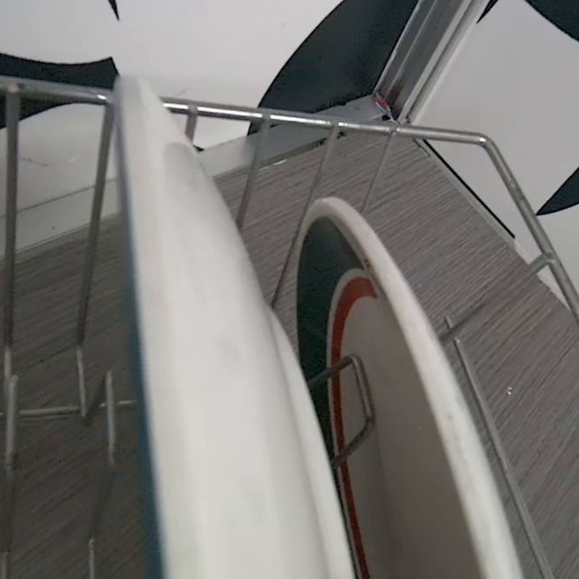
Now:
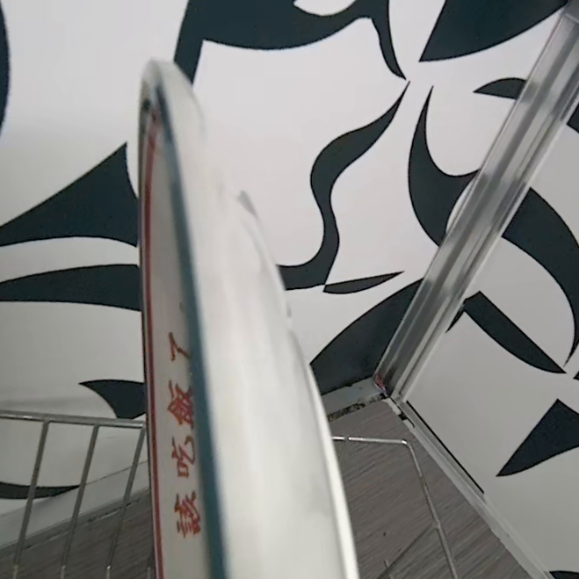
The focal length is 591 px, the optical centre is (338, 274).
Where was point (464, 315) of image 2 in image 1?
out of view
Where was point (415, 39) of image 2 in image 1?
out of view
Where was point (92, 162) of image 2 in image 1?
out of view
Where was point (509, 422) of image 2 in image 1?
[564, 140]
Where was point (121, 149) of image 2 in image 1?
out of view
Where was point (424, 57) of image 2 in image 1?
out of view
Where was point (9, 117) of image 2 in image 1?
out of view
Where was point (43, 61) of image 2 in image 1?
out of view
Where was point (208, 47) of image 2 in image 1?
out of view
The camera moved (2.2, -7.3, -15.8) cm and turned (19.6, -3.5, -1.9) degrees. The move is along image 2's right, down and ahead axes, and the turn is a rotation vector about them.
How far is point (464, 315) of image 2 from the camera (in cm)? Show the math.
Same point in image 1: out of view, so can't triangulate
Depth ≈ 60.9 cm
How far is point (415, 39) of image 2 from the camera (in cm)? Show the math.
Same point in image 1: out of view, so can't triangulate
Depth ≈ 39.1 cm
